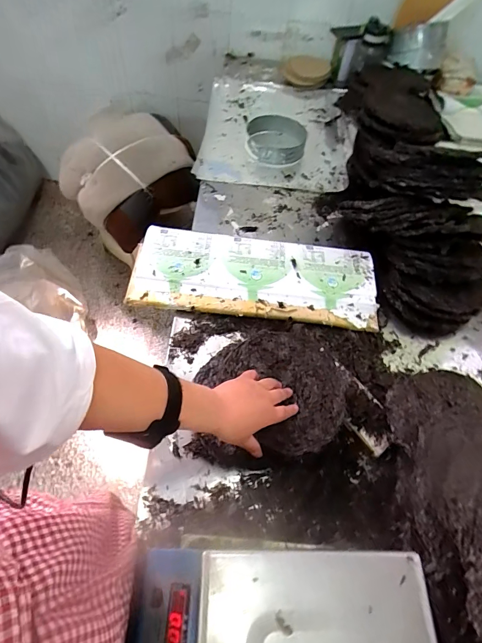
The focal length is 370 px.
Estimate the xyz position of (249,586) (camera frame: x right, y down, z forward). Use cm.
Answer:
(0.8, 25.9, 36.0)

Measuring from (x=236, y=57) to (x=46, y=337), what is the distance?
1529 millimetres

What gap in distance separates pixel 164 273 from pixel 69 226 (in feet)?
4.517

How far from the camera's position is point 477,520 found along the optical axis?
41.4cm

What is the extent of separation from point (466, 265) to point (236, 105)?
3.039 feet

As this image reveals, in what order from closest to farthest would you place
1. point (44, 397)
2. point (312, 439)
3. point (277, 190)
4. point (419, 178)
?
1. point (44, 397)
2. point (312, 439)
3. point (419, 178)
4. point (277, 190)

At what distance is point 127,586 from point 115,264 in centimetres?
144.9

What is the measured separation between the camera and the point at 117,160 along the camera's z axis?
4.197 feet

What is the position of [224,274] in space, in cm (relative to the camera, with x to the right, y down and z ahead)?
(-3.5, -9.7, 76.2)

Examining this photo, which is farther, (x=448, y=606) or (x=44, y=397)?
(x=448, y=606)

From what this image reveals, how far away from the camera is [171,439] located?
0.612 metres

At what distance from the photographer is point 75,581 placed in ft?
1.125

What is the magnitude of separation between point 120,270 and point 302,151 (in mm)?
987

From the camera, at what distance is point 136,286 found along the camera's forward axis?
0.746 m

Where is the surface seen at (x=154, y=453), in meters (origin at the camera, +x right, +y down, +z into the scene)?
(-0.141, 0.215, 0.597)

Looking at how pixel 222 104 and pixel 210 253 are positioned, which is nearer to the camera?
pixel 210 253

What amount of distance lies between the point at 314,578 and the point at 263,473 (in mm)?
229

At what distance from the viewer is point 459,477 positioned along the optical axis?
0.440m

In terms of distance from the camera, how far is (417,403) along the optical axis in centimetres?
59.9

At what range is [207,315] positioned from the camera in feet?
2.433

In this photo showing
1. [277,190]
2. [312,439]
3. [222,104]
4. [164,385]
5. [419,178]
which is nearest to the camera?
[164,385]

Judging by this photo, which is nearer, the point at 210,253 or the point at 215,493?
the point at 215,493

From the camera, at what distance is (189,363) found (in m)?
0.691
